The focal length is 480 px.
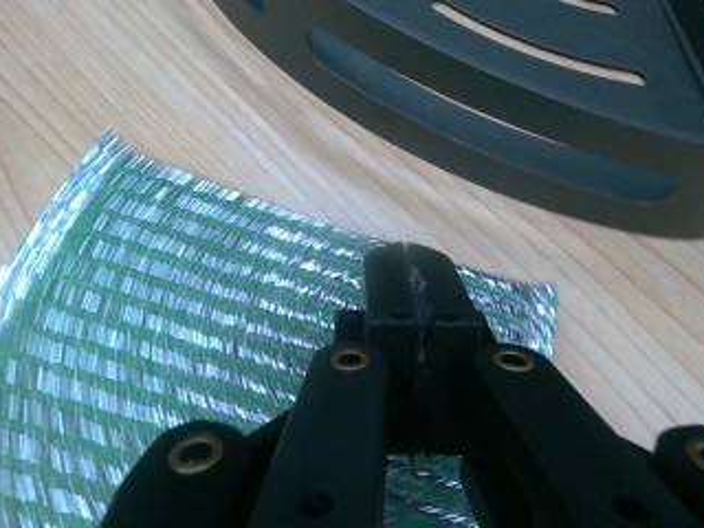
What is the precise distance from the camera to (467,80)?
0.124 metres

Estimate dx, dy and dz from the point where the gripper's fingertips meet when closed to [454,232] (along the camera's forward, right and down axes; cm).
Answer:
(3.2, 2.1, -1.6)

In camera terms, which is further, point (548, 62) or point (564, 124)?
point (548, 62)

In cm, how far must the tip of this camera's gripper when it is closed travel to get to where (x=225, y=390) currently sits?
4.8

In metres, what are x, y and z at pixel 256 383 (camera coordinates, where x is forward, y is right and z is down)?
(0.118, -0.023, 0.030)

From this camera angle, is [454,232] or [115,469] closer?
[115,469]

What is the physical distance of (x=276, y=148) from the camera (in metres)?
0.151

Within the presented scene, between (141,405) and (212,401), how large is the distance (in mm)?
16

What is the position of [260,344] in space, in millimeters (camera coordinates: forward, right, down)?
(123, -23, 21)

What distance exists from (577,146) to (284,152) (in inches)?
3.33

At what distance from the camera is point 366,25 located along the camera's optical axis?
128 mm

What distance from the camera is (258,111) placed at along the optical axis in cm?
15.6

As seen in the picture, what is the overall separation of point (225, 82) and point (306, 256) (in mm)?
71

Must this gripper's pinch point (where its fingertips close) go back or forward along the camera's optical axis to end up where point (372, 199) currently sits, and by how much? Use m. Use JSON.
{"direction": "forward", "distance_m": 0.034}

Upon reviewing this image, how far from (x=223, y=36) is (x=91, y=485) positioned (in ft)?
0.477

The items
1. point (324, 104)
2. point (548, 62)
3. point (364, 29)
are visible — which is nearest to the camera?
point (364, 29)

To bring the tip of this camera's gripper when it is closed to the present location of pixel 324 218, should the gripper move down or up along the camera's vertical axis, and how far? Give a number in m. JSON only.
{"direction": "up", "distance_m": 0.020}

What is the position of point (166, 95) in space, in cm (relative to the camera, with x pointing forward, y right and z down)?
(15.5, -6.0, -5.5)

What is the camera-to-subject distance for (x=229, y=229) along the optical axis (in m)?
0.136

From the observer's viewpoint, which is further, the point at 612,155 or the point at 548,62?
the point at 548,62

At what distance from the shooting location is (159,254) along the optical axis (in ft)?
0.428

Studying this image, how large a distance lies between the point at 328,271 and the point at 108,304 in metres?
0.057

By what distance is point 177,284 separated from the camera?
0.127m

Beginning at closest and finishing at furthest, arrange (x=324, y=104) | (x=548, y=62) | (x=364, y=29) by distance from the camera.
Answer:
(x=364, y=29) < (x=324, y=104) < (x=548, y=62)

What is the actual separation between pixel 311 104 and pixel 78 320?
96 millimetres

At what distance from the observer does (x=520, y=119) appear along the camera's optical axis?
0.414 ft

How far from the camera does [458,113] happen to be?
0.144 m
